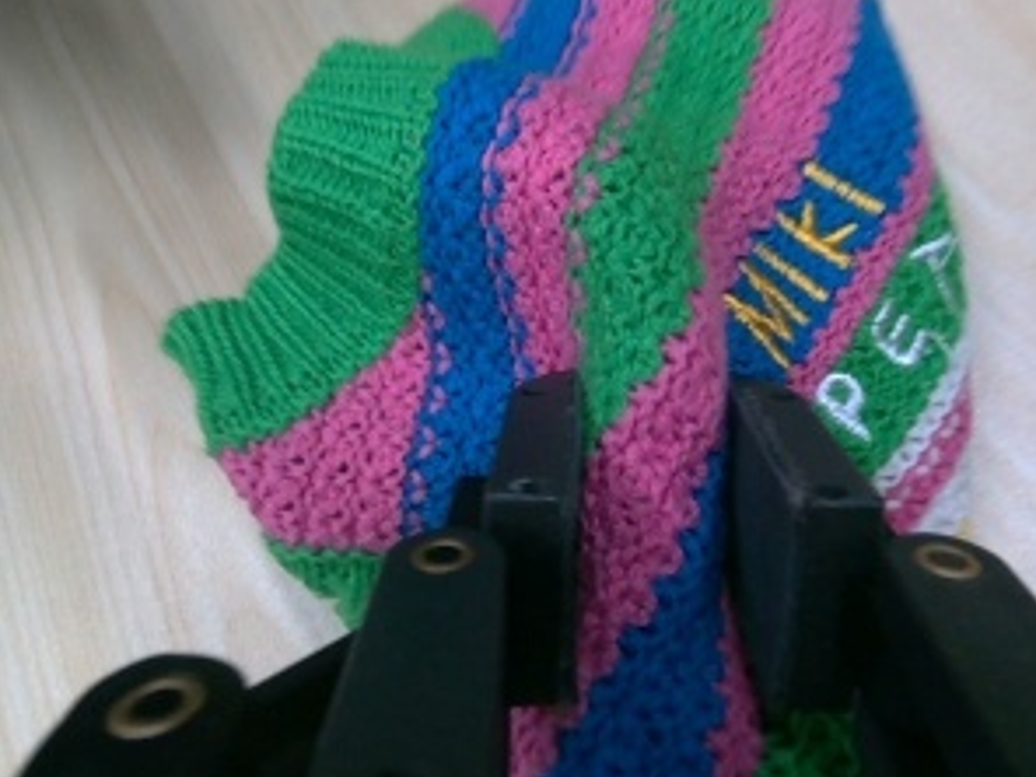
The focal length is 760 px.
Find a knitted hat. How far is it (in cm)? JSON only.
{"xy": [603, 183], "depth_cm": 9.2}
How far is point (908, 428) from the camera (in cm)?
10.0
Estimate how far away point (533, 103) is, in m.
0.095
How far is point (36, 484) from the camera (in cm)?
16.1
